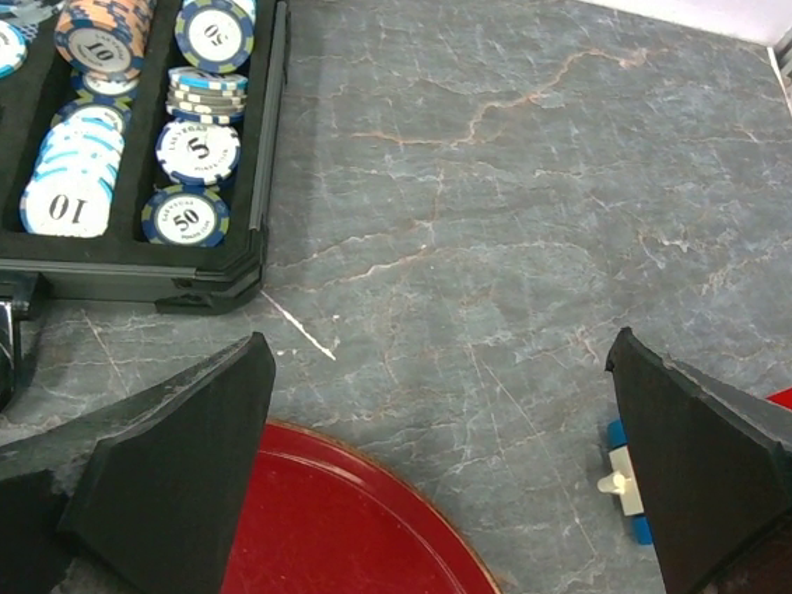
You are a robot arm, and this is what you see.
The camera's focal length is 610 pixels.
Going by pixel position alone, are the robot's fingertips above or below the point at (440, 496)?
above
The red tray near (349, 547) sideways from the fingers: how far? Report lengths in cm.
left: 4.3
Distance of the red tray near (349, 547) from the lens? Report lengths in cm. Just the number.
27.6
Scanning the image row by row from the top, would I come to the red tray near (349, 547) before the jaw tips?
no
